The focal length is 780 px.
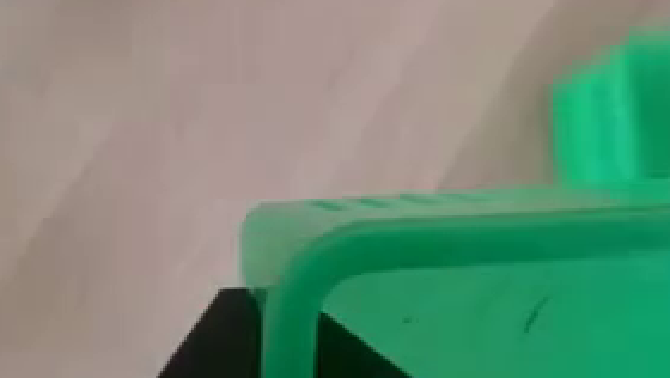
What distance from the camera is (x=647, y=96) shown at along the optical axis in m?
0.408

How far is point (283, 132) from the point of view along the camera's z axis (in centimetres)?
33.8

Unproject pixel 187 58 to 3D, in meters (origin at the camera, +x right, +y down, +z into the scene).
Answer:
(-0.062, -0.055, 0.317)

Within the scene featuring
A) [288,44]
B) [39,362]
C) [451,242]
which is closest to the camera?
[451,242]

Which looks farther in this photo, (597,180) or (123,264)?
(597,180)

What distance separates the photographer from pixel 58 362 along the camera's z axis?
28.5 cm

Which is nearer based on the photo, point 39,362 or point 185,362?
point 185,362

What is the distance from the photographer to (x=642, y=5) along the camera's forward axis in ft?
1.465

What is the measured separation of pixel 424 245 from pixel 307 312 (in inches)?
0.52

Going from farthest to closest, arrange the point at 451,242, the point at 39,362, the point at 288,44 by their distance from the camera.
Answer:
the point at 288,44
the point at 39,362
the point at 451,242

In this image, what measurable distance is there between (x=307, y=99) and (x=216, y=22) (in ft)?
0.173

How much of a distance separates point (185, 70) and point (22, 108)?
70 mm

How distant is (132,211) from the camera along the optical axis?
11.90 inches

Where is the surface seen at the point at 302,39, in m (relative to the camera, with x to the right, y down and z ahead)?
(-0.016, -0.066, 0.344)

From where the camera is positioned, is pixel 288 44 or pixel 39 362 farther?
pixel 288 44

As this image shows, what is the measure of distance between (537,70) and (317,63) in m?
0.123

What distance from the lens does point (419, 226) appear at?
0.256 feet

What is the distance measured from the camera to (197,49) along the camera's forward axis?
0.319m

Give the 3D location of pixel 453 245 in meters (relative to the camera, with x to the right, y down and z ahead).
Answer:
(0.011, 0.006, 0.079)

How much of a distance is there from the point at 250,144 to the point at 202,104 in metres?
0.027

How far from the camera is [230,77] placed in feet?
1.070

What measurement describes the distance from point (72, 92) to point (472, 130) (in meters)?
0.194

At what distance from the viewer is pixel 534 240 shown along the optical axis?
8.2 centimetres
